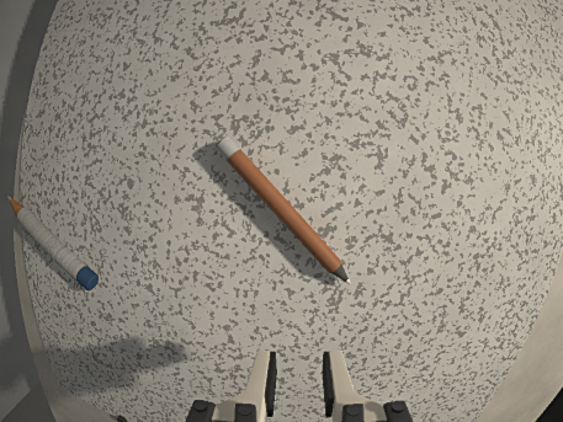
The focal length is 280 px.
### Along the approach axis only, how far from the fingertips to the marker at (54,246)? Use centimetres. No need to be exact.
I'd say 4 centimetres.

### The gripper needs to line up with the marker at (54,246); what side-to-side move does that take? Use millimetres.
From here, 168 millimetres to the left.

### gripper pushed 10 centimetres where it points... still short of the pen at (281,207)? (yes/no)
no

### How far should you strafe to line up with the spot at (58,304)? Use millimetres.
Best guess: 198 millimetres to the left.

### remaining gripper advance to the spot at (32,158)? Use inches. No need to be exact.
2 inches along the approach axis.

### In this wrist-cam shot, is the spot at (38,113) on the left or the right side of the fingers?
That's left.

